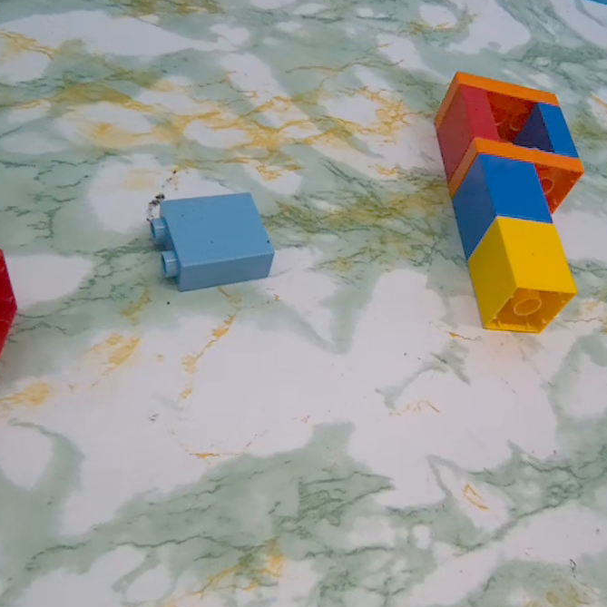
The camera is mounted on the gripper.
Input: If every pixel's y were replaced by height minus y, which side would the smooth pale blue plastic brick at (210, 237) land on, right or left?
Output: left
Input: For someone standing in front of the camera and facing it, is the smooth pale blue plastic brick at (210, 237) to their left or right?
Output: right
